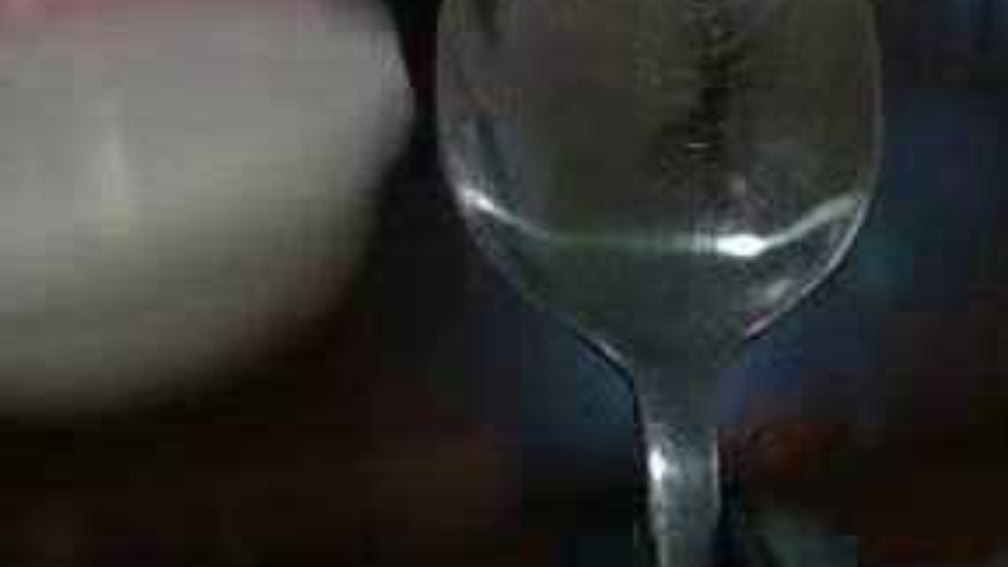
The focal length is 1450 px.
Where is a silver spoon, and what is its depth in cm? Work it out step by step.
Location: (663, 22)
Endpoints: (474, 236), (852, 236)
Size in pixels = 852 − 474 = 378 px
Actual size ≈ 3.4 cm
Depth = focal length × actual size ÷ size in pixels = 1450 × 3.4 ÷ 378 = 13.0 cm
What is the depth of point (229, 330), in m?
0.30
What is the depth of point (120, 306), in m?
0.28
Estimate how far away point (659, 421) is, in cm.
11.7
